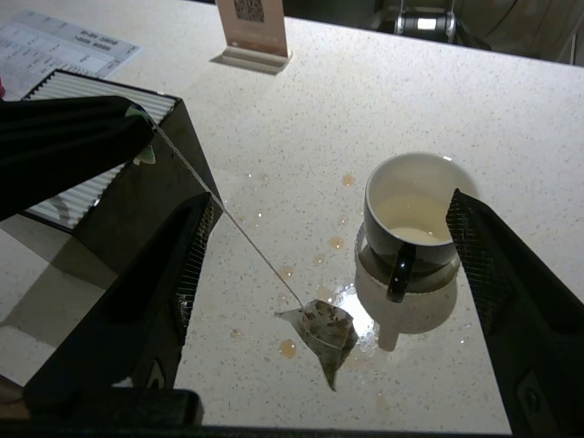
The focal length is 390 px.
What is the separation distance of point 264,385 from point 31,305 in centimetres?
24.6

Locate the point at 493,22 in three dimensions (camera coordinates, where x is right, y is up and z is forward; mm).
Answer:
(831, 810, 1579)

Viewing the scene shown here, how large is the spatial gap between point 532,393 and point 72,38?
2.608 feet

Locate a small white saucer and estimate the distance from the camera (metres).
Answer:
(367,267), 0.361 metres

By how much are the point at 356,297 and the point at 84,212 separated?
23.4 centimetres

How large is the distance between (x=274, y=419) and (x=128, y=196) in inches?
8.16

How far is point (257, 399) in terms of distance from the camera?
319mm

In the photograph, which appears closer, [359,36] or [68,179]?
[68,179]

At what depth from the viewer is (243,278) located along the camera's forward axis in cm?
38.1

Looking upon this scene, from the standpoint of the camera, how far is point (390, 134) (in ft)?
1.557

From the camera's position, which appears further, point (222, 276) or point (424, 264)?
point (222, 276)

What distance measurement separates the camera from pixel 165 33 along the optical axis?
2.115 ft

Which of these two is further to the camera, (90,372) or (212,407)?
(212,407)

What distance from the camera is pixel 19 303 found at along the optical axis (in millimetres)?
387

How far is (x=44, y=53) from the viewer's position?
642 millimetres

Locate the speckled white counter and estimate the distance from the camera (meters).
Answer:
(549, 152), 0.431 meters

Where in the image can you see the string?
(226, 213)

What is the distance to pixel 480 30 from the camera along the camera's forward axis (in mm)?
1628

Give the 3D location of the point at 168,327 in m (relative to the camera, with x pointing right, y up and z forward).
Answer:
(-0.026, -0.023, 0.083)

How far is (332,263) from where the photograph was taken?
382 mm
